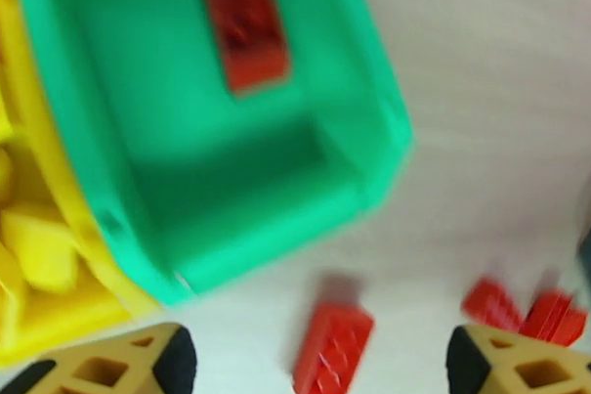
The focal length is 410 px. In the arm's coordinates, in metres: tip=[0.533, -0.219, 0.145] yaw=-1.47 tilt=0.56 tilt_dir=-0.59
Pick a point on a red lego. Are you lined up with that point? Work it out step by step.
Red lego: pixel (340, 329)
Where the gripper would land: (245, 246)
Offset right in the image ≈ 0.057 m
Offset up in the image ≈ -0.065 m
Image right, in the arm's axes = (cos(yaw), sin(yaw)) = (cos(-1.47), sin(-1.47)) = (0.101, -0.995)
Image up, in the arm's axes = (-sin(yaw), cos(yaw)) = (0.995, 0.101)
Move = offset right × image right + offset up × image up = 0.057 × (0.101, -0.995) + (-0.065) × (0.995, 0.101) = (-0.059, -0.063) m
New position = tip + move = (0.533, -0.219) + (-0.059, -0.063) = (0.474, -0.282) m
Length of the move = √((-0.059)² + (-0.063)²) = 0.086 m
Lined up (within 0.02 m)? 0.086 ≥ 0.02, so no
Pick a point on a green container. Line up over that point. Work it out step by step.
Green container: pixel (204, 183)
Where the gripper would land: (245, 246)
Offset right in the image ≈ -0.012 m
Offset up in the image ≈ 0.021 m
Image right, in the arm's axes = (cos(yaw), sin(yaw)) = (cos(-1.47), sin(-1.47)) = (0.101, -0.995)
Image up, in the arm's axes = (-sin(yaw), cos(yaw)) = (0.995, 0.101)
Move = offset right × image right + offset up × image up = -0.012 × (0.101, -0.995) + 0.021 × (0.995, 0.101) = (0.020, 0.014) m
New position = tip + move = (0.533, -0.219) + (0.020, 0.014) = (0.553, -0.205) m
Length of the move = √(0.020² + 0.014²) = 0.024 m
Lined up already (within 0.02 m)? 0.024 ≥ 0.02, so no
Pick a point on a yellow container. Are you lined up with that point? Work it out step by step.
Yellow container: pixel (22, 278)
Where the gripper would land: (245, 246)
Offset right in the image ≈ -0.106 m
Offset up in the image ≈ -0.013 m
Image right, in the arm's axes = (cos(yaw), sin(yaw)) = (cos(-1.47), sin(-1.47)) = (0.101, -0.995)
Image up, in the arm's axes = (-sin(yaw), cos(yaw)) = (0.995, 0.101)
Move = offset right × image right + offset up × image up = -0.106 × (0.101, -0.995) + (-0.013) × (0.995, 0.101) = (-0.024, 0.104) m
New position = tip + move = (0.533, -0.219) + (-0.024, 0.104) = (0.509, -0.115) m
Length of the move = √((-0.024)² + 0.104²) = 0.107 m
Lined up (within 0.02 m)? 0.107 ≥ 0.02, so no
